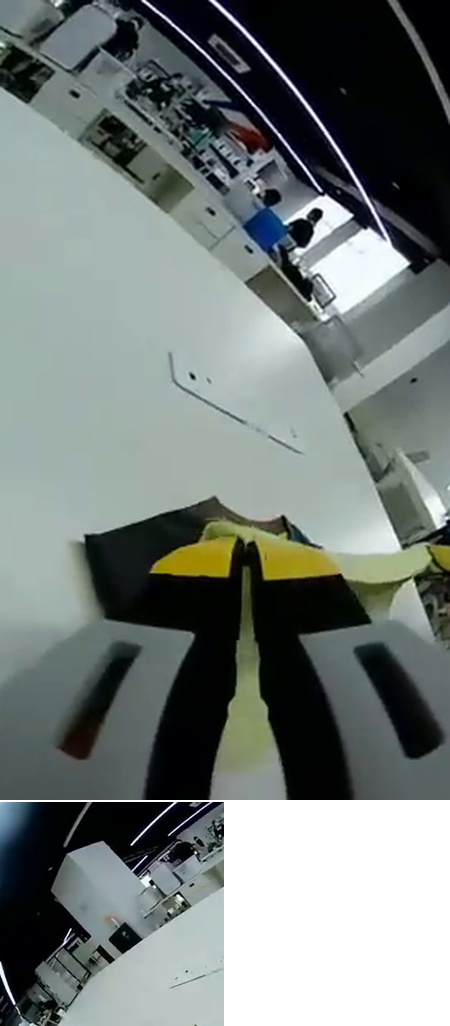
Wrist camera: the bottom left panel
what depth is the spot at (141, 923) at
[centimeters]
Looks like 291.8 centimeters.
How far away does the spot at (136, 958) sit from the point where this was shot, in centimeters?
Roughly 99.1 centimeters.
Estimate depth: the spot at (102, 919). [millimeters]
Looks like 3194 millimeters.
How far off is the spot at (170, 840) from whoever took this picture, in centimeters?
Depth: 619.4 centimeters.
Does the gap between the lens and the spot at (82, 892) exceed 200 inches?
no
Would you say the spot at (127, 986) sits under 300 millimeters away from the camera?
no
